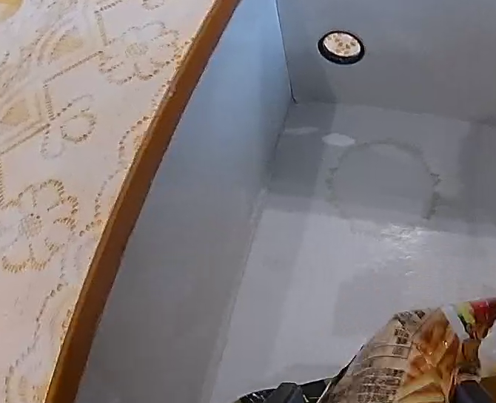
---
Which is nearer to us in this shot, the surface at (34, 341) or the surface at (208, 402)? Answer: the surface at (208, 402)
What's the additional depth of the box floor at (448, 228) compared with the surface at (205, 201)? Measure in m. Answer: 0.041 m
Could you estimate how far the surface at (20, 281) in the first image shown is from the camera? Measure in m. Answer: 0.292 m
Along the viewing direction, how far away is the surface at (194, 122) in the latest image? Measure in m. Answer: 0.192 m
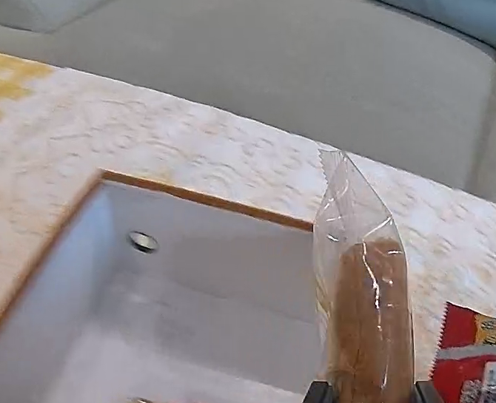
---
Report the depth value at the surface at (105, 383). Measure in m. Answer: 0.410 m
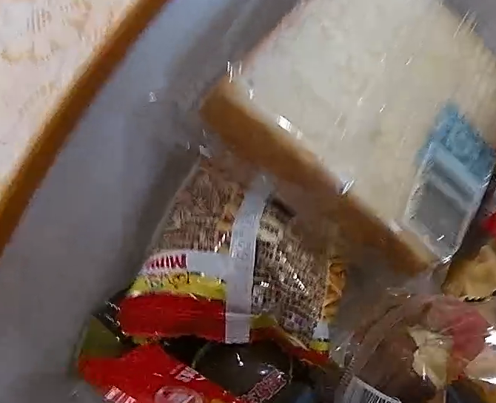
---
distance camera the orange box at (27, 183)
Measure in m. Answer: 0.134 m
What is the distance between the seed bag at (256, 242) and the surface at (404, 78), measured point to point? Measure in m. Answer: 0.081 m
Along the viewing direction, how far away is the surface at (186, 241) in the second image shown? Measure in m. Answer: 0.438 m
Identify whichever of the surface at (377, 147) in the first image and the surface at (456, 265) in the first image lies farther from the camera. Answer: the surface at (377, 147) in the first image
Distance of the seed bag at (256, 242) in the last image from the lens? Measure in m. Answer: 0.183 m
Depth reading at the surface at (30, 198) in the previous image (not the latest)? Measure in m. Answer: 0.561 m
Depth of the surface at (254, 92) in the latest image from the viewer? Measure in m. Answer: 0.169 m
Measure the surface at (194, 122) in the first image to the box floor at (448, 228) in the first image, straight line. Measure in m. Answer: 0.135 m
